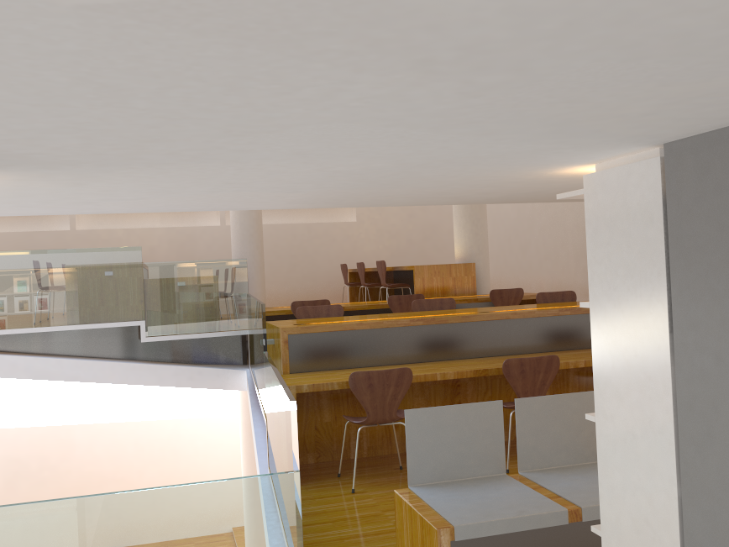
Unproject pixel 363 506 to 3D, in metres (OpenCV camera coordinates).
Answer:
(-0.01, 1.26, 4.05)

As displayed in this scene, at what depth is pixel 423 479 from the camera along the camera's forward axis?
127 inches

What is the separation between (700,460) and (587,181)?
81 centimetres

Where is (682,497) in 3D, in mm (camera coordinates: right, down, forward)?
(763, 536, 1798)

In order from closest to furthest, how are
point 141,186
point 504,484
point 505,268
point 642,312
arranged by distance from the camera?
1. point 642,312
2. point 141,186
3. point 504,484
4. point 505,268

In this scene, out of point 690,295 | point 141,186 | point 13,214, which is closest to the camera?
point 690,295

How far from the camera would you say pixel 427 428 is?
323 centimetres

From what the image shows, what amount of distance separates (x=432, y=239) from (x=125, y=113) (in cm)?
1144

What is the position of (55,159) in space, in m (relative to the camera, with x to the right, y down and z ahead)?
(-0.66, -0.25, 1.60)

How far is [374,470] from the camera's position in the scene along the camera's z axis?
188 inches

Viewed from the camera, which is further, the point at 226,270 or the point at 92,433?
the point at 92,433

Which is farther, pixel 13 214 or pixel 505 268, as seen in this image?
pixel 505 268

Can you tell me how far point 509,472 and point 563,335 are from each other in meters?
1.38

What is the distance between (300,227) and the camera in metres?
11.9

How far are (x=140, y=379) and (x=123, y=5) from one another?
7.36 meters

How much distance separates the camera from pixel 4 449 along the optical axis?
1078 cm

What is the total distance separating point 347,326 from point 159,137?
3769 millimetres

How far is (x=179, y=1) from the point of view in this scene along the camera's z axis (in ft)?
2.36

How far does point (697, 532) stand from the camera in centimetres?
175

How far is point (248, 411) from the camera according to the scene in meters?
9.84

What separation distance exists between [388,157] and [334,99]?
2.13 ft

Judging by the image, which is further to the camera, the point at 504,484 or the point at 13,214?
the point at 504,484

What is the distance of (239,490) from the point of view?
2915mm
